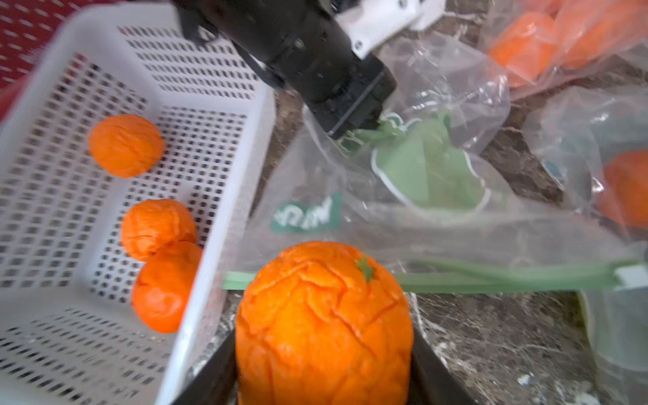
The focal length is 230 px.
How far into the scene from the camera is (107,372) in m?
0.19

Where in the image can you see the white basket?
[261, 140]

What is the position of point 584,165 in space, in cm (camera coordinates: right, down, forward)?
(28.2, -3.6, 24.3)

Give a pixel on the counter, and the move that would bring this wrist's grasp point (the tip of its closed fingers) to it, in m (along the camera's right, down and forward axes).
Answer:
(509, 333), offset (0.180, 0.069, 0.124)

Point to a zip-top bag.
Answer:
(420,182)

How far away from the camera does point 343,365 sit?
0.06m

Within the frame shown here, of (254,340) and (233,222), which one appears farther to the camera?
(233,222)

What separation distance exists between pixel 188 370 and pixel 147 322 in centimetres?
18.5

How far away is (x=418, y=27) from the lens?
0.19 m

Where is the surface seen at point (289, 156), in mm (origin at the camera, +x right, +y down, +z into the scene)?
(-44, -55, 298)

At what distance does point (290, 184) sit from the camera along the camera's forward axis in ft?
0.94

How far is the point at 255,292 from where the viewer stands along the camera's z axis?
74mm

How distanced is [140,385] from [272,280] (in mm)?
210

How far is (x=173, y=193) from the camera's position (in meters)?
0.30

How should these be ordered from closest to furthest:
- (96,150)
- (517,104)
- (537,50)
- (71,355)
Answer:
(71,355), (537,50), (96,150), (517,104)

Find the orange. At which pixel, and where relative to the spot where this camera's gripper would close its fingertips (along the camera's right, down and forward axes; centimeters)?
(323, 323), offset (-0.1, -1.8, -3.1)

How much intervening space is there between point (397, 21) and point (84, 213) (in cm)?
41.0

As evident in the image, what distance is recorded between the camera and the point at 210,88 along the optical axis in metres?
0.31

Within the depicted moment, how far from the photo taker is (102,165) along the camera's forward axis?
0.871 feet

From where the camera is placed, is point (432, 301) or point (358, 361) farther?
point (432, 301)

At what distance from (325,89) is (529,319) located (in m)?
0.28
